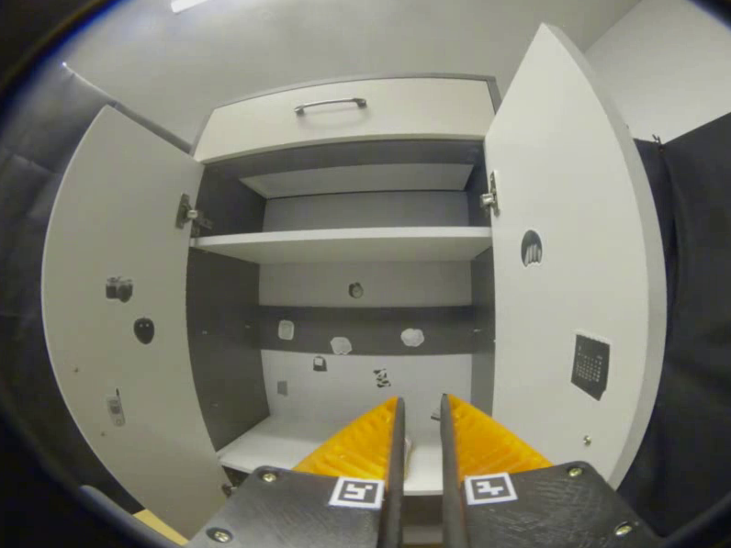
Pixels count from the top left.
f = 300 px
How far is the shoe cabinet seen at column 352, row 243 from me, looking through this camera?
approximately 43.2 centimeters
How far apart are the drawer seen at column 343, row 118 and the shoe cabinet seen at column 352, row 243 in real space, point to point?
approximately 22.3 centimeters
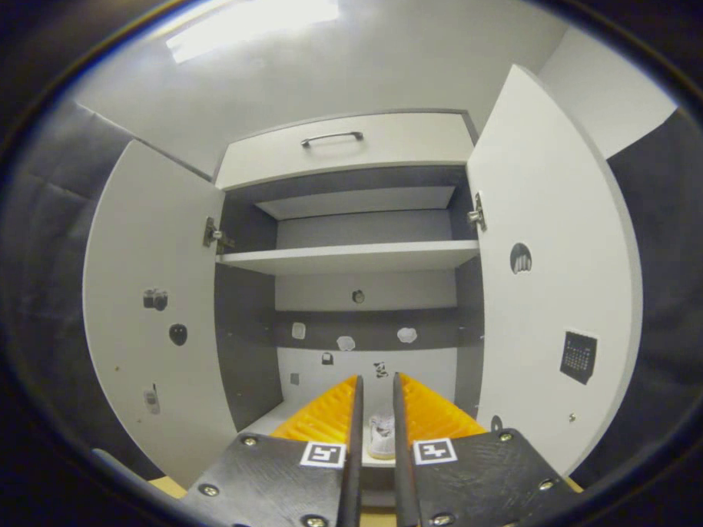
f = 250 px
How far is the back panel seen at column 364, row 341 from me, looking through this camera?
approximately 61.4 centimeters
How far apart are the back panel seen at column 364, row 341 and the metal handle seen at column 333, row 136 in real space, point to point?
approximately 54.6 centimeters
